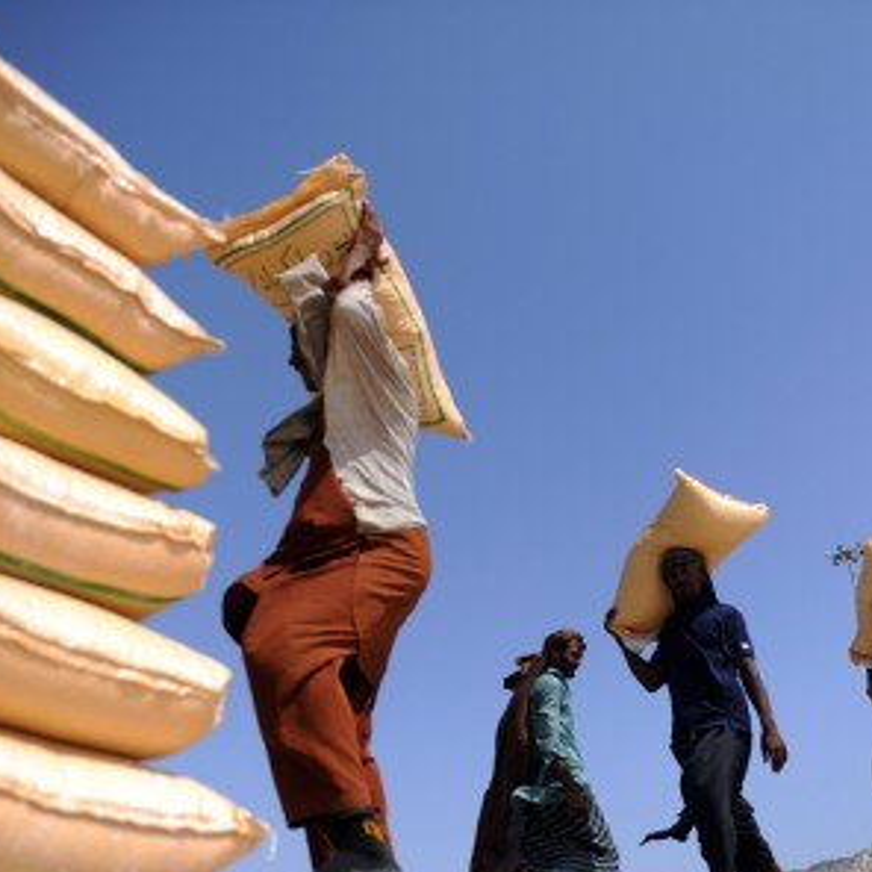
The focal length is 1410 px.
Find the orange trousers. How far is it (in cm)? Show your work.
Pixel: (328, 667)
Opposite edges: (313, 855), (357, 537)
Apparent size = sqrt((357 - 313)^2 + (855 - 537)^2) = 321 px
True size ≈ 84.5 cm
Distance = focal length * true size / apparent size = 1410 * 84.5 / 321 = 371.2 cm
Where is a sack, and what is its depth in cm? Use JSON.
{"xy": [42, 820], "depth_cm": 250.6}
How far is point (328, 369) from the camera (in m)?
4.205
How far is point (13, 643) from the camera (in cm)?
258.0
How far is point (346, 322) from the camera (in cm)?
413.7
